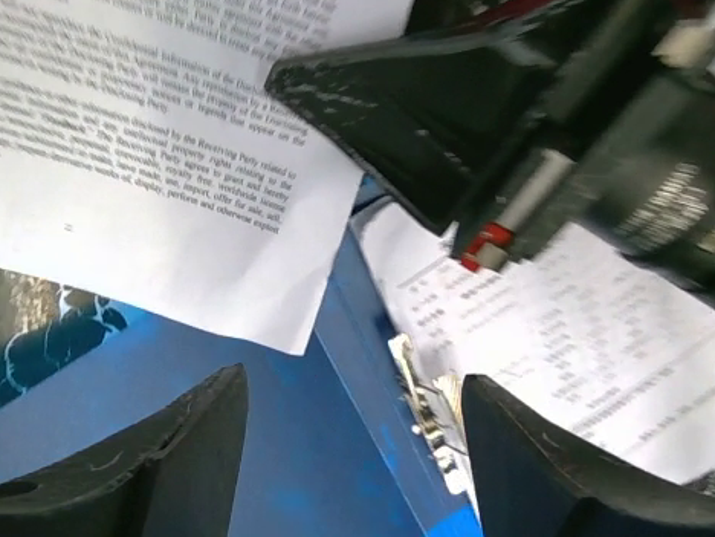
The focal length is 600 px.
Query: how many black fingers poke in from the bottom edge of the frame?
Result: two fingers
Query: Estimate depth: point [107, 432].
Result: 27.7 cm
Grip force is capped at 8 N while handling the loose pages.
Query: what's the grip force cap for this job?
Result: The grip force is capped at 8 N.
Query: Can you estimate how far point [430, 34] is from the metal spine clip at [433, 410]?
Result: 20.8 cm
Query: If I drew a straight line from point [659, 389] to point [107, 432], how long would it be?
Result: 33.9 cm
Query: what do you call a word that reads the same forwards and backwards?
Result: It's called a palindrome.
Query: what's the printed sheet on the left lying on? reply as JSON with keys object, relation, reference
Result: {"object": "printed sheet", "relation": "on", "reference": "blue surface"}
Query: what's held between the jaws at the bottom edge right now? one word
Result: Nothing
